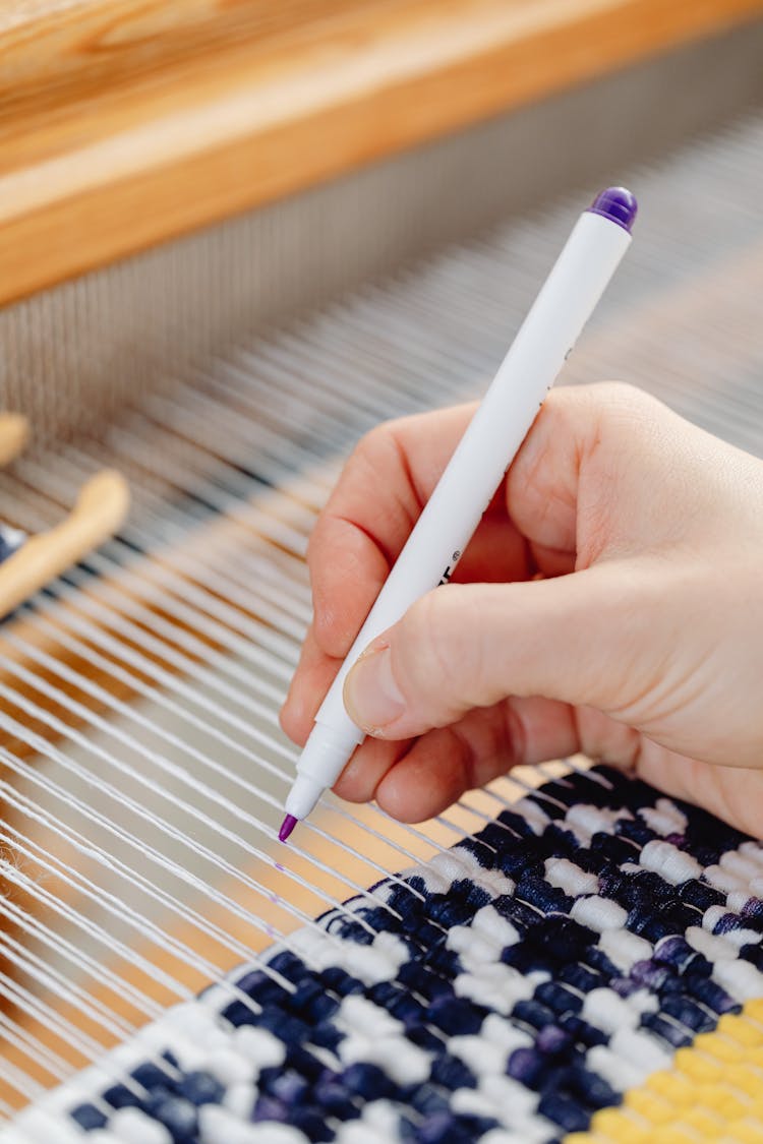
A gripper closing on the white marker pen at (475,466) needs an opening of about 0.9 cm.
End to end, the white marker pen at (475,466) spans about 12.8 cm.
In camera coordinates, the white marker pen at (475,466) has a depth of 42.3 cm.
